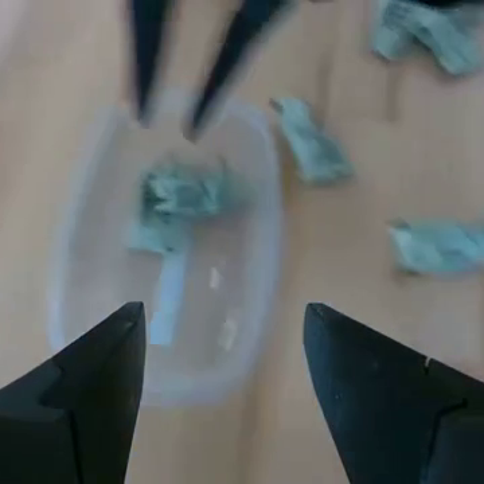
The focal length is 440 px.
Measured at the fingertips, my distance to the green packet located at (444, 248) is 152 mm.
